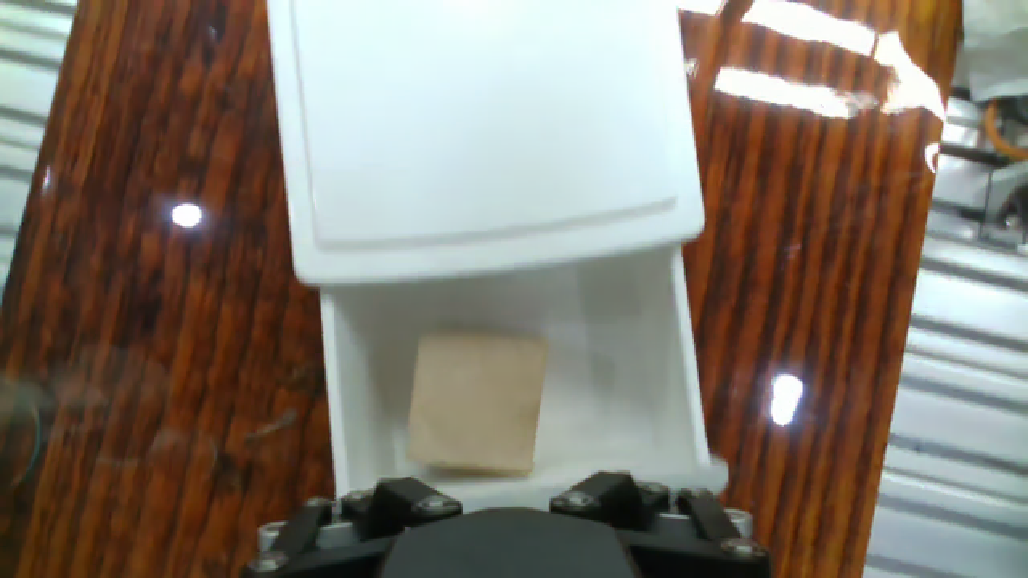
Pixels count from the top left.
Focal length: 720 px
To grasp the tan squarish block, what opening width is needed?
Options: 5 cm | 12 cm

5 cm

